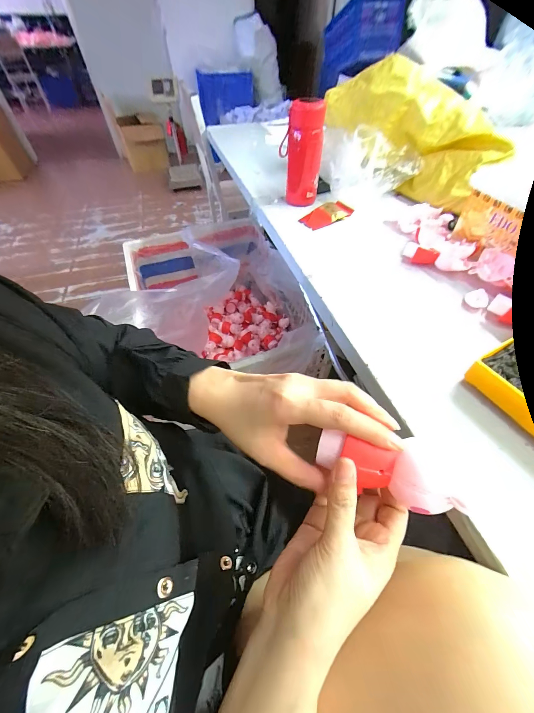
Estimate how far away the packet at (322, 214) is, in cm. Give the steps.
Opposite edges: (302, 224), (347, 206)
Real size ≈ 10.6 cm
Size in pixels = sqrt((347 - 302)^2 + (224 - 206)^2) = 48 px
Focal length ≈ 270 px
Depth = focal length * real size / size in pixels = 270 * 10.6 / 48 = 59.6 cm
